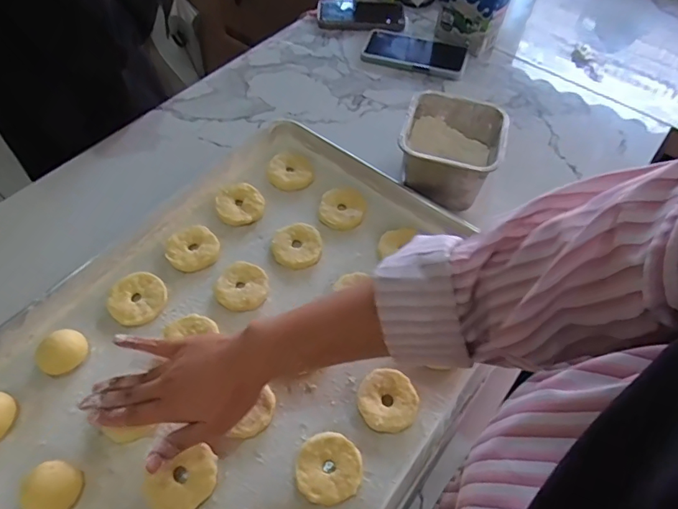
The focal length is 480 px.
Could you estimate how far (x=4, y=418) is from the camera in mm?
430

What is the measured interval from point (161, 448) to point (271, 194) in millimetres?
327

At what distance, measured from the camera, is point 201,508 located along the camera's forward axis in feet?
1.335

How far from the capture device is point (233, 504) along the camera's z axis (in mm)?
411

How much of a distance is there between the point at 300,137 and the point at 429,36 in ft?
1.323

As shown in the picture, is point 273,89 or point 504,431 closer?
point 504,431

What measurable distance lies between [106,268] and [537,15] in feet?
2.765

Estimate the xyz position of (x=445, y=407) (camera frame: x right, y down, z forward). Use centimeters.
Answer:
(10.3, 14.7, 46.0)

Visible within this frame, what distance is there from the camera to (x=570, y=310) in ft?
0.901

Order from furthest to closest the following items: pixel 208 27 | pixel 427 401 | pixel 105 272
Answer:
pixel 208 27 → pixel 105 272 → pixel 427 401

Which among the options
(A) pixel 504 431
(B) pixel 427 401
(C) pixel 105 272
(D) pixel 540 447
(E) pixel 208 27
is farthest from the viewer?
(E) pixel 208 27

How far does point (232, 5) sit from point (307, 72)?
1.816 ft

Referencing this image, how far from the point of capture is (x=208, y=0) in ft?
3.945

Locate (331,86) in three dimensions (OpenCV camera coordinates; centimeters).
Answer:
(-1.2, -26.1, 74.3)

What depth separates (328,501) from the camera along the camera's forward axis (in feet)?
1.335

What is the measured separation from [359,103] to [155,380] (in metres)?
0.491

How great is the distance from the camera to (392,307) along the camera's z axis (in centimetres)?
36.5

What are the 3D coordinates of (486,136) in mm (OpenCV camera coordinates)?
(188, -150, 606)

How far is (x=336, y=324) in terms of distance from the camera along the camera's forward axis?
0.377 m

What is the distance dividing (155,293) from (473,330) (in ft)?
1.097

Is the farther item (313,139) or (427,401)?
(313,139)

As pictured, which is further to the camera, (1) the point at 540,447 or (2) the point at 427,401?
(2) the point at 427,401

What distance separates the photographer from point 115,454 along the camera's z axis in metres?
0.430
